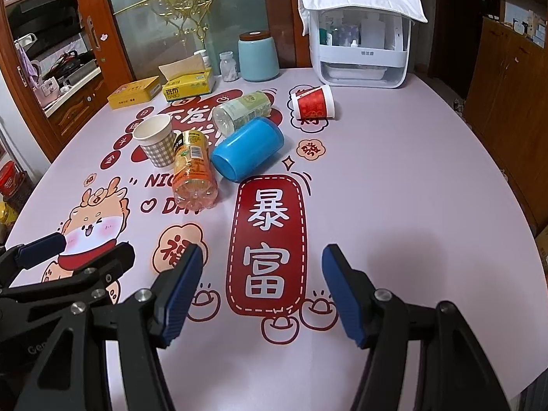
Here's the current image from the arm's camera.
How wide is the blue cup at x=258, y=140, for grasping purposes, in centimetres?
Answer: It measures about 6 cm.
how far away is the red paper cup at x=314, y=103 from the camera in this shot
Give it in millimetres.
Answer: It's 422 mm away.
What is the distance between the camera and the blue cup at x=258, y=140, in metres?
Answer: Its depth is about 0.35 m.
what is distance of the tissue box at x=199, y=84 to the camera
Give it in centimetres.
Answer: Looks like 58 cm.
